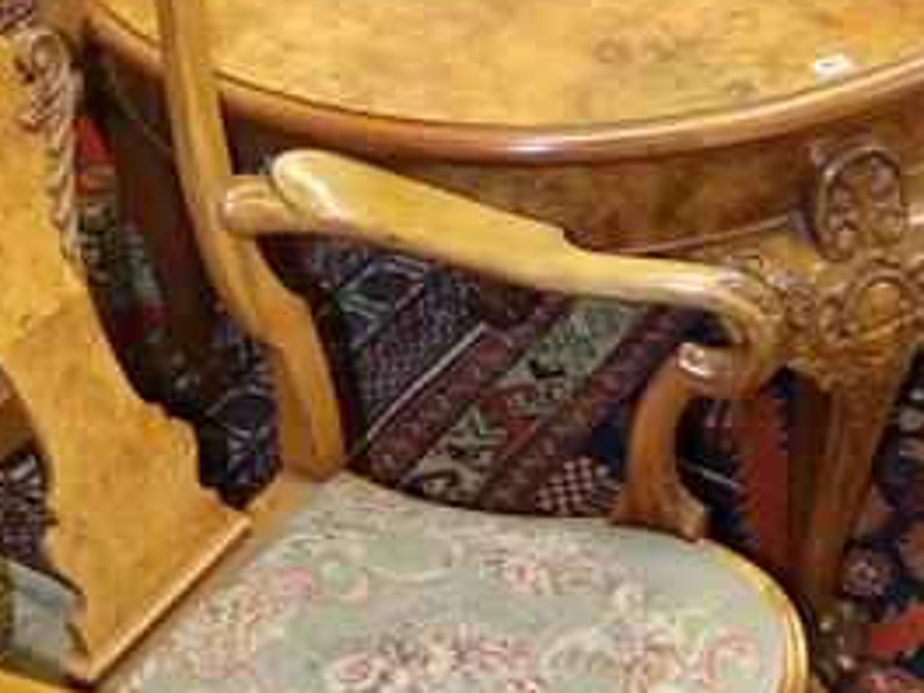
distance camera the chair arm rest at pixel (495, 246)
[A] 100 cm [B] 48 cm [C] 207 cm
C

